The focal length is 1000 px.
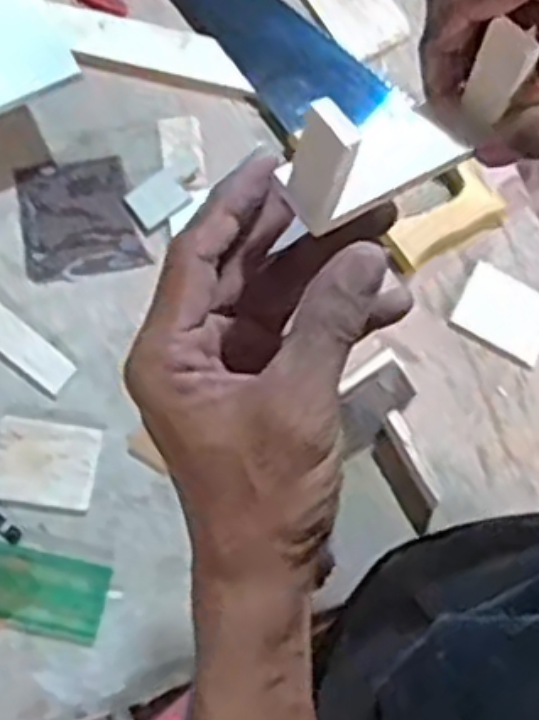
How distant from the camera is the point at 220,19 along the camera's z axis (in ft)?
2.561

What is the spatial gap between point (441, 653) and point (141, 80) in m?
0.529

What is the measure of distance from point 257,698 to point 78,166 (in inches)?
19.65

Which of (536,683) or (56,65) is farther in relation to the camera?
(56,65)

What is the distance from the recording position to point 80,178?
2.436ft

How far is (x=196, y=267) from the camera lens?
0.338 meters

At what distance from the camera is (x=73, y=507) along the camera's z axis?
0.690 metres

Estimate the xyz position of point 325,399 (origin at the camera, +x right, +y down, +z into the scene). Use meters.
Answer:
(0.018, 0.012, 0.327)

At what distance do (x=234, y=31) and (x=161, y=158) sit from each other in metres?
0.125

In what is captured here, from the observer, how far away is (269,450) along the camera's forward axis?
327 mm

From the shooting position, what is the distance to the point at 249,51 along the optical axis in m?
0.774

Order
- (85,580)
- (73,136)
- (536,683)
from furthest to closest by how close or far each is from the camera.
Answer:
(73,136), (85,580), (536,683)

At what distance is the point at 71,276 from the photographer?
2.387 feet

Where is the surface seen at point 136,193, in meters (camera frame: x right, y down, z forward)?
(-0.101, -0.126, 0.744)

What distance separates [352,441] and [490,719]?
14.69 inches

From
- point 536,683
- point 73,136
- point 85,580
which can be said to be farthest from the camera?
point 73,136

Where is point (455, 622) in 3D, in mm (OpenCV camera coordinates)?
(72, 101, 398)

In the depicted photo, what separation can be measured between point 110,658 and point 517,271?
1.329ft

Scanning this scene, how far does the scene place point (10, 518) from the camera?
68.8 centimetres

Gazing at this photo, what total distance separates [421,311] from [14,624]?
0.354 m

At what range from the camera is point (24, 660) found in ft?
2.203

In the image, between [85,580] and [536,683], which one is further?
[85,580]
